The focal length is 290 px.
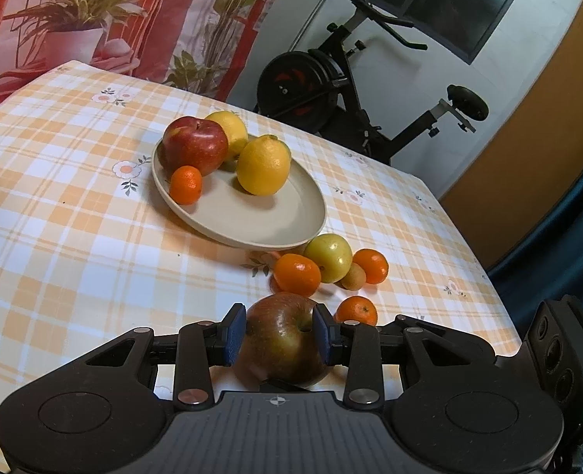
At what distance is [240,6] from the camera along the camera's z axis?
0.70 meters

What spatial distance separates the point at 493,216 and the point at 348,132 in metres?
0.76

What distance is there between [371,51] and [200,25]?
1.07m

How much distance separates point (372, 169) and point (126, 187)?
0.47 meters

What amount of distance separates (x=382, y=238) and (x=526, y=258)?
77.9 cm

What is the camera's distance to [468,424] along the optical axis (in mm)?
44

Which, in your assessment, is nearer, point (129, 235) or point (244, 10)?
point (129, 235)

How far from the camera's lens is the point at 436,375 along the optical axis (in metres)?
0.06

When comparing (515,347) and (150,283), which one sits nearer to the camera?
(150,283)

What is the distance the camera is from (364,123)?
1080 mm

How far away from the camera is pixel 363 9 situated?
90.7 cm

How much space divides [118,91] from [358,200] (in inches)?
16.41

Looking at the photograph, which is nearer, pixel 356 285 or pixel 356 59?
pixel 356 285

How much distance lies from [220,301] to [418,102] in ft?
4.93

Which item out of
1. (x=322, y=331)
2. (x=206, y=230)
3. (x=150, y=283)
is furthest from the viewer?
(x=206, y=230)

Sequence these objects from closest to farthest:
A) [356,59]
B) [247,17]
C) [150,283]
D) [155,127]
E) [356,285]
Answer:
[150,283], [356,285], [155,127], [247,17], [356,59]

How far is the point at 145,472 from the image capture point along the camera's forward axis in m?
0.03

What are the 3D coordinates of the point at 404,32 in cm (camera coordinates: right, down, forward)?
(61.2, -108.3, 117.8)

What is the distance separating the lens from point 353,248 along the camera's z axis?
0.35 meters

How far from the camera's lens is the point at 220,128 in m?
0.27

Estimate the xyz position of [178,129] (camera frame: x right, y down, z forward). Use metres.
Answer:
(-0.104, -0.100, 0.243)

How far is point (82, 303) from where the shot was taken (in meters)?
0.16

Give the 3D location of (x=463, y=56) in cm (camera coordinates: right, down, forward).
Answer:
(92.7, -95.6, 112.1)
